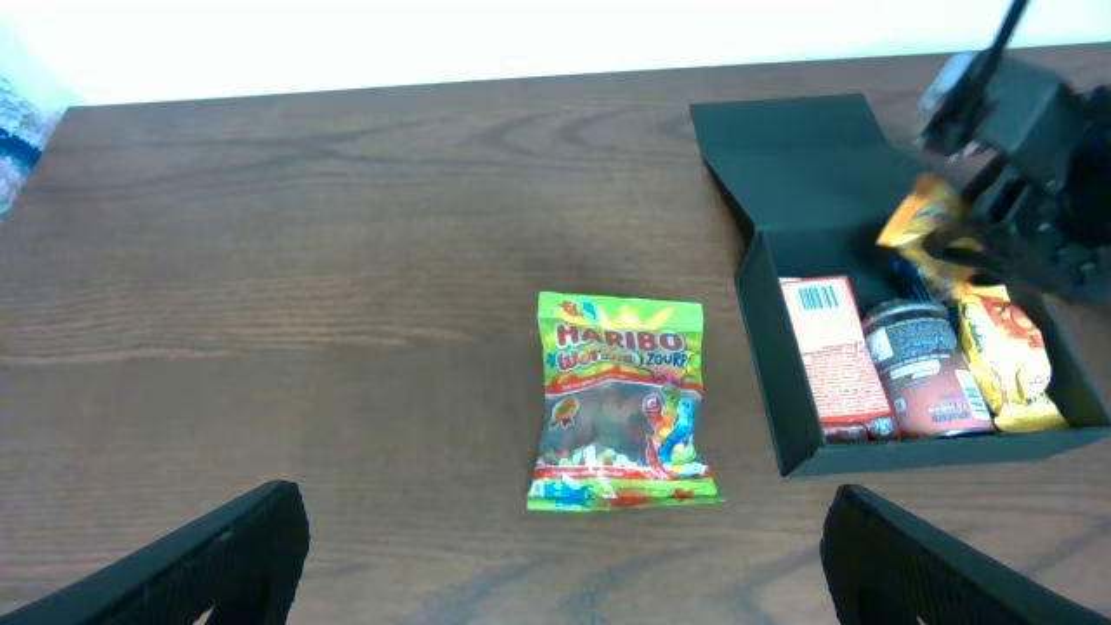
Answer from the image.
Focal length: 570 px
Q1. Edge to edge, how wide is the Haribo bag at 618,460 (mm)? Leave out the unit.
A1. 122

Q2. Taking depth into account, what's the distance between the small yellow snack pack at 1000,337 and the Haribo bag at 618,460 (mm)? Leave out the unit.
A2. 288

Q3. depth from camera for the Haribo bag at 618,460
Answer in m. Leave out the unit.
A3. 0.413

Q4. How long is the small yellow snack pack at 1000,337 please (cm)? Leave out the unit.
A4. 10.9

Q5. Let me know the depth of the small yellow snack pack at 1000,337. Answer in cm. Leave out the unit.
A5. 40.0

